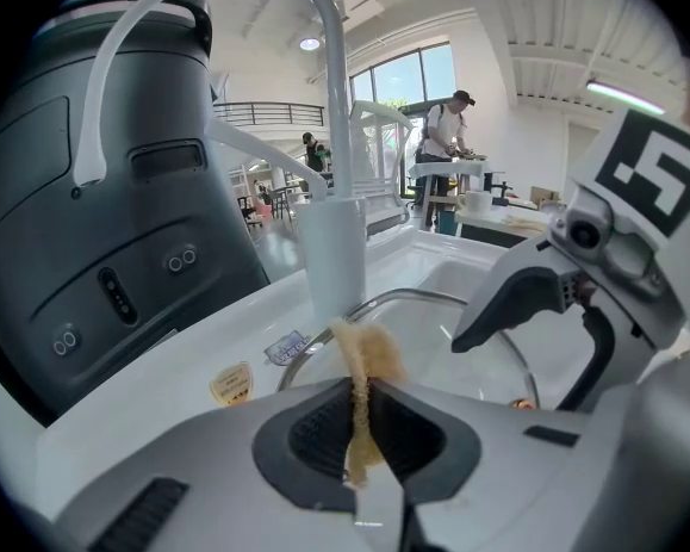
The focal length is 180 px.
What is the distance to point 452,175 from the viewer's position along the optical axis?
1.307 metres

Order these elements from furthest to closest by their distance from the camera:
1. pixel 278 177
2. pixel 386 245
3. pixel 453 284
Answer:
pixel 278 177 → pixel 386 245 → pixel 453 284

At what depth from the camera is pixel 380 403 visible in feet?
0.260

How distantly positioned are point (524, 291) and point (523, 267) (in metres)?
0.021

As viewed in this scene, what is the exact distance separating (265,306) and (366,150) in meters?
0.760

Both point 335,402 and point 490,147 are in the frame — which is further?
point 490,147

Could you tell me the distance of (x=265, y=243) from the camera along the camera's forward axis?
9.049 feet

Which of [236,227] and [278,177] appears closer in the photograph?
[236,227]

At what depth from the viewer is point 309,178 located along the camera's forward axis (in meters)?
0.117

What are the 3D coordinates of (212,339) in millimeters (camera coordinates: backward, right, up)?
(-148, -130, -60)

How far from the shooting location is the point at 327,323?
0.169 meters

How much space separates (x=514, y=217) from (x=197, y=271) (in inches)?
38.07

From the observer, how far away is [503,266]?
0.336ft

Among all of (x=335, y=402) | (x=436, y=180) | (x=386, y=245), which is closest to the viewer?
(x=335, y=402)

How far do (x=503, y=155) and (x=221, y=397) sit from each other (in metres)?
4.853

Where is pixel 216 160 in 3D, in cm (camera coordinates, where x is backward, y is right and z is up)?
(-26.9, -24.5, 22.0)

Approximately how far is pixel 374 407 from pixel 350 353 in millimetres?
34

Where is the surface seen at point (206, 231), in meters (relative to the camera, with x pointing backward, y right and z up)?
(-0.274, -0.246, 0.080)

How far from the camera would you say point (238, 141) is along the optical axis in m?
0.077

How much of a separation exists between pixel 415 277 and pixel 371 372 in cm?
16.0

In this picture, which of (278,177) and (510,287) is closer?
(510,287)

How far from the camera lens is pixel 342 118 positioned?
4.32 inches

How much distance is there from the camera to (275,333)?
0.168 m
